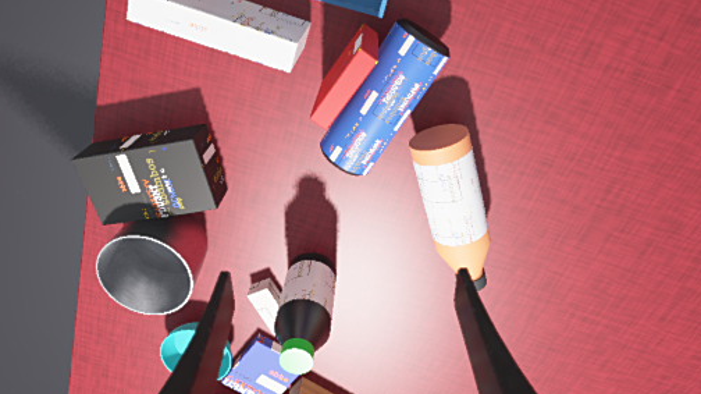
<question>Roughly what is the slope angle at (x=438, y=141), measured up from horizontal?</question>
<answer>90 degrees</answer>
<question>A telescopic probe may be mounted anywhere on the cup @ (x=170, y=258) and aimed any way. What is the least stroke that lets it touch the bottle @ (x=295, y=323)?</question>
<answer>8.6cm</answer>
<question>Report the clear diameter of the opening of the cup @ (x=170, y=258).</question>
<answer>9.3cm</answer>
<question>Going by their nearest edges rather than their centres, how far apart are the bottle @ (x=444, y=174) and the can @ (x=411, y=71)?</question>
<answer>1.6cm</answer>
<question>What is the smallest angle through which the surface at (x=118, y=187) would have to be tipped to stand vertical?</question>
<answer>90 degrees</answer>
